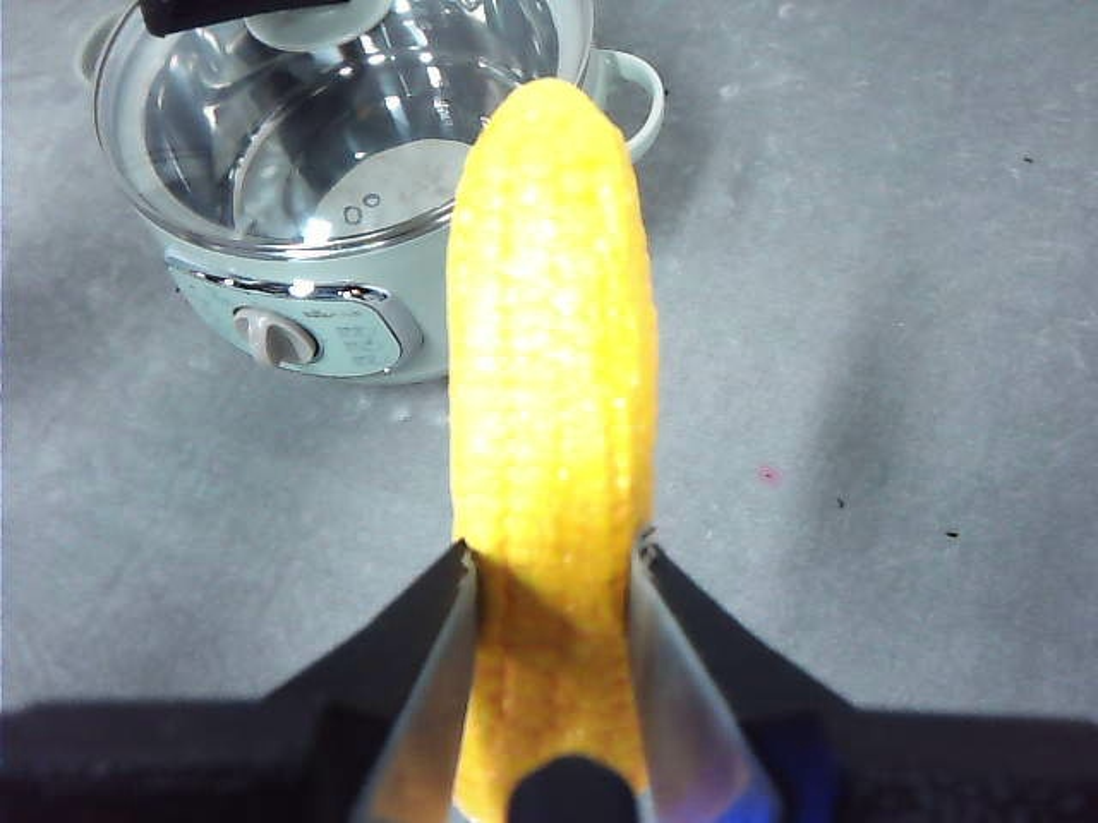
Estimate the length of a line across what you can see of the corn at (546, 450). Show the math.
Actual span: about 3.2 cm
Opposite edges: (452, 452), (653, 448)
Apparent span = sqrt((653 - 452)^2 + (452 - 448)^2) = 201 px
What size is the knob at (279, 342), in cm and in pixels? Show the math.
Actual span: about 3.8 cm
Opposite edges: (234, 323), (314, 357)
Apparent span = sqrt((314 - 234)^2 + (357 - 323)^2) = 87 px
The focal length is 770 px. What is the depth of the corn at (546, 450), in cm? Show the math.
Distance from the camera = focal length * actual span / apparent span = 770 * 3.2 / 201 = 12.3 cm
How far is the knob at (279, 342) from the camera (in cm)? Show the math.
Distance from the camera = focal length * actual span / apparent span = 770 * 3.8 / 87 = 33.6 cm
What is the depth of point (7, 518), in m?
0.426
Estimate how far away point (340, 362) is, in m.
0.373
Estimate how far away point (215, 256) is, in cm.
32.6
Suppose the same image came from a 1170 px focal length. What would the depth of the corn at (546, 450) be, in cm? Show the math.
Distance from the camera = focal length * actual span / apparent span = 1170 * 3.2 / 201 = 18.6 cm
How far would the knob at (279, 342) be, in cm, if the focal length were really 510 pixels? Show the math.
Distance from the camera = focal length * actual span / apparent span = 510 * 3.8 / 87 = 22.3 cm
